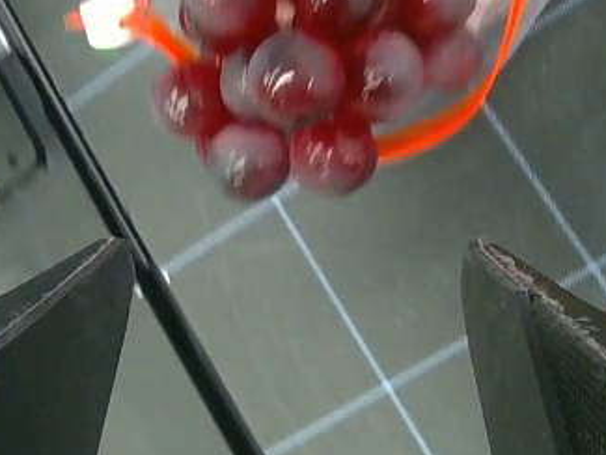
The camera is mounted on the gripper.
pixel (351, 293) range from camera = 35 cm
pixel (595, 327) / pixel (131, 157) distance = 32 cm
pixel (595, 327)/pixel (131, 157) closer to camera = pixel (595, 327)
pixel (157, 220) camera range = 38 cm
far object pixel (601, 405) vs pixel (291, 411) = pixel (291, 411)
